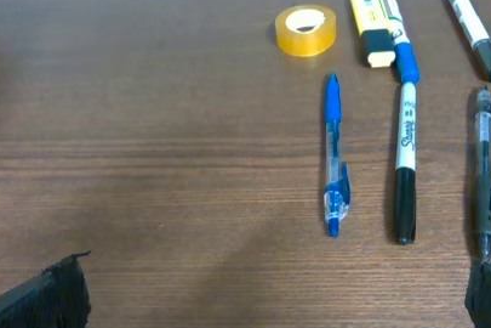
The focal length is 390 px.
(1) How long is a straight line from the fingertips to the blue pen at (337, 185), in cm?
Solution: 15.6
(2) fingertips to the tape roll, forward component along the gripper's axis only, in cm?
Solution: 29.3
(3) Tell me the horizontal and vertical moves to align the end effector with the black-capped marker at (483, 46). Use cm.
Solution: 16.2 right and 0.5 up
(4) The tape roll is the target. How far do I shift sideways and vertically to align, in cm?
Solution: 1.9 right and 1.6 up
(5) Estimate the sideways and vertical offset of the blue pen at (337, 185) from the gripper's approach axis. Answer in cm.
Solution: 3.4 right and 6.0 down
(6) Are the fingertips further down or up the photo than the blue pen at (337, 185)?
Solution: down
